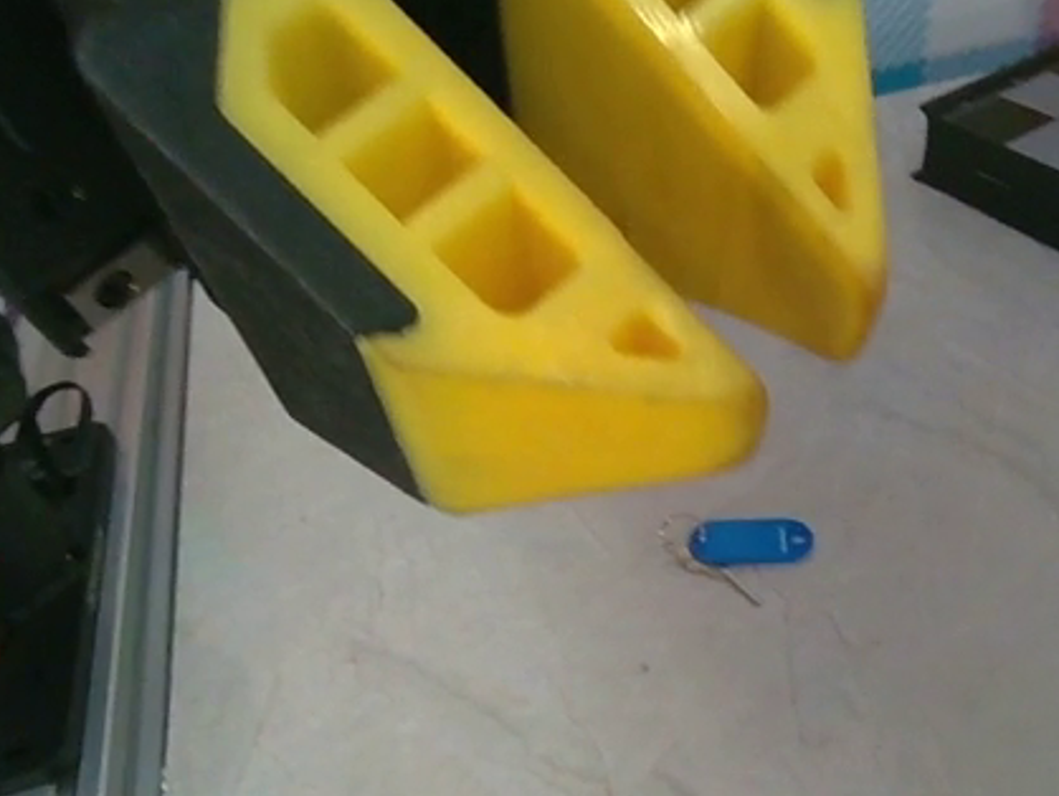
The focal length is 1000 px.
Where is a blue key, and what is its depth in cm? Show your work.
Pixel: (761, 541)
Edge pixels: (690, 543), (811, 543)
Span in pixels = 811 − 690 = 121 px
Real span ≈ 4.7 cm
Distance from the camera = focal length × real span ÷ span in pixels = 1000 × 4.7 ÷ 121 = 38.8 cm
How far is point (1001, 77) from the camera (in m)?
0.551
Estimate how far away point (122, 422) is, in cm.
48.5
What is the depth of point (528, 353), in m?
0.090
